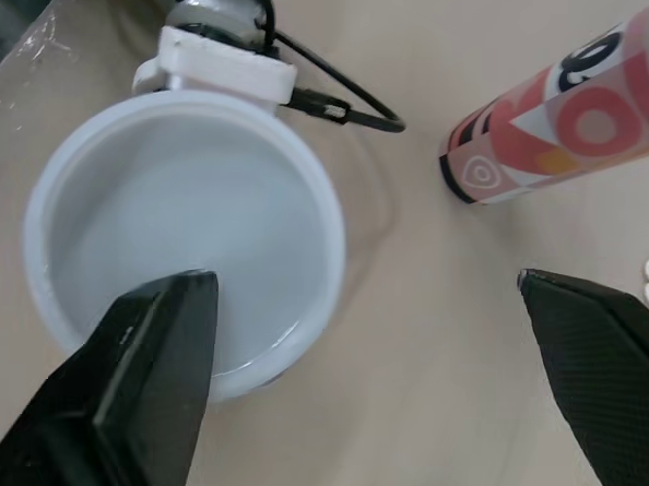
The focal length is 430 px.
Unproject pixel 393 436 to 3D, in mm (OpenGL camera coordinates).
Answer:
(43, -118, -259)

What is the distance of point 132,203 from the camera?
93 mm

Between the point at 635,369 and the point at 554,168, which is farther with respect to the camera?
the point at 554,168

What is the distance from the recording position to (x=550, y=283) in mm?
88

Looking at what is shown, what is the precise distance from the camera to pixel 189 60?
0.482ft

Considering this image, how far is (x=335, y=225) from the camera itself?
0.328 feet

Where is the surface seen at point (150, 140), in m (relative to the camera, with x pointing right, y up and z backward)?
(-0.035, 0.021, -0.086)

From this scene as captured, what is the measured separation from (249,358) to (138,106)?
60 millimetres

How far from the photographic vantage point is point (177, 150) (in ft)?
0.301

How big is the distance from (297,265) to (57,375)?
55 mm

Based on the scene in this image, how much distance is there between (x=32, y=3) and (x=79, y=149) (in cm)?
21.8

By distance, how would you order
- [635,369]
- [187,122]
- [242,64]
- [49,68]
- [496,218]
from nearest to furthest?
[635,369], [187,122], [242,64], [49,68], [496,218]

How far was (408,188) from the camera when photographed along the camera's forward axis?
0.951 ft

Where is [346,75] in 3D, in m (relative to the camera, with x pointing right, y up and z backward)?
(0.015, 0.111, -0.280)

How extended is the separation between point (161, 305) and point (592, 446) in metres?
0.079

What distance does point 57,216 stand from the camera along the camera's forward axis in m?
0.082

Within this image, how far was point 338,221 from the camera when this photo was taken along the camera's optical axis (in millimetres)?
100

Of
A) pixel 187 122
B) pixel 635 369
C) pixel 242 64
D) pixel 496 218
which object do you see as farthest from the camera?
pixel 496 218

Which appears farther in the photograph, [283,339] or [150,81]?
[150,81]

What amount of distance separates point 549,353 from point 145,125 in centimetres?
9.5

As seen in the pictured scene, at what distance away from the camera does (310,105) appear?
0.172 m

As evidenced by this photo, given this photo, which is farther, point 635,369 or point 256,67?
point 256,67

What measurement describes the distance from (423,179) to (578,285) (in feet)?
0.733
